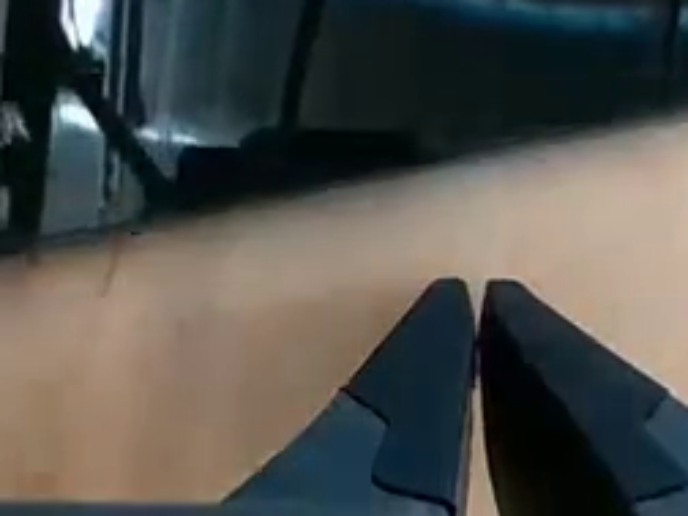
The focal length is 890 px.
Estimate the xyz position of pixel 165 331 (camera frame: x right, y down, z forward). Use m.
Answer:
(-0.021, 0.009, 0.109)

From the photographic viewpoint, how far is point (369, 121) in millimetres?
107

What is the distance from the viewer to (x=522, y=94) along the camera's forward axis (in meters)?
0.109

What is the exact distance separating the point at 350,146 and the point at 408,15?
1.8cm

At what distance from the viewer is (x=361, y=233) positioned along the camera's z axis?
0.365 feet

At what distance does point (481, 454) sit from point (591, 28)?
5.5 cm

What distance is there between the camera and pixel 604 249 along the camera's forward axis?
115 mm

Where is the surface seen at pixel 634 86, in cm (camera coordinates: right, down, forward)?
(3.8, -2.2, 11.1)

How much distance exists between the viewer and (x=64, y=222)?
0.341ft

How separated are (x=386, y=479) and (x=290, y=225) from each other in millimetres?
53

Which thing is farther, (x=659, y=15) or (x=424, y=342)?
(x=659, y=15)

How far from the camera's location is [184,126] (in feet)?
0.346

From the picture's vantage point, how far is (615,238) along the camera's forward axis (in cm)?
11.5

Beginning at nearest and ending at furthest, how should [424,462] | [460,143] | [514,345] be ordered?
[424,462] < [514,345] < [460,143]

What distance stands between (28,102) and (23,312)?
0.025m

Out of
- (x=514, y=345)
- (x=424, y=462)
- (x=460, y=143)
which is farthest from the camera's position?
(x=460, y=143)

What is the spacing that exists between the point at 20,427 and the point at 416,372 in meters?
0.053

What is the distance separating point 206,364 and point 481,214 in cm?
3.9

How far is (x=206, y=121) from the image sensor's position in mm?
106

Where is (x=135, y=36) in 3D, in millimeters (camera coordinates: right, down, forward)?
(-25, -26, 105)

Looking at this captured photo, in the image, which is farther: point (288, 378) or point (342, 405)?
point (288, 378)

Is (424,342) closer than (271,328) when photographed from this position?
Yes

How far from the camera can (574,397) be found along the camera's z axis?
0.073m
